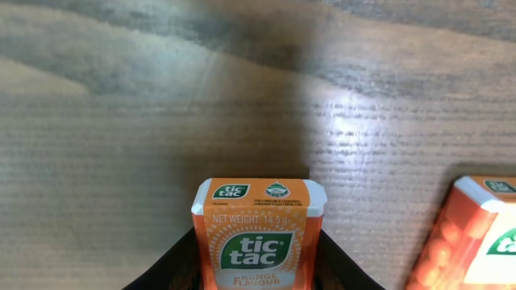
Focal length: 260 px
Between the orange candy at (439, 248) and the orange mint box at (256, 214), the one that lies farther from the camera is the orange candy.
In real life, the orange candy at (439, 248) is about 1 cm long.
